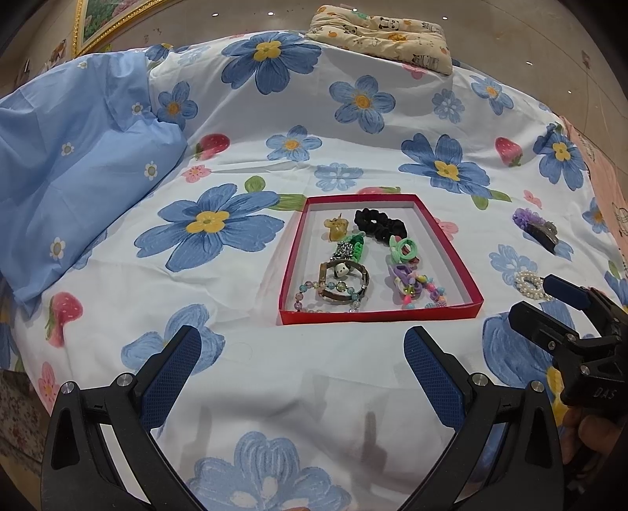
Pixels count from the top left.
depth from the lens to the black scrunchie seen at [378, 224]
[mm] roughly 360 mm
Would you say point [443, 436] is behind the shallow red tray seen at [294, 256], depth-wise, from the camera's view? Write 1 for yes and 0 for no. 0
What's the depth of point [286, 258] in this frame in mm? roughly 341 mm
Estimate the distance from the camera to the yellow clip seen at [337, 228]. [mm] roughly 365 mm
